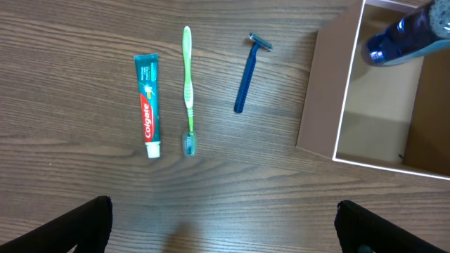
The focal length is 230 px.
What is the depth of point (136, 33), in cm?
32.6
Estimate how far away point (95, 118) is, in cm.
32.5
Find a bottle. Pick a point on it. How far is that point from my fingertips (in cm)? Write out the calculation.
Where the fingertips would meet: pixel (223, 207), depth ≈ 9.5 cm
Bottle: pixel (416, 36), depth ≈ 23.5 cm
Forward = object depth − fingertip depth = 23.5 − 9.5 = 14.0 cm
Right of the fingertips ≈ 19.9 cm
Down from the fingertips ≈ -12.8 cm
Total distance = √(forward² + right² + down²) = √(14.0² + 19.9² + (-12.8)²) = 27.5 cm
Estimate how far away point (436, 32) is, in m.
0.216
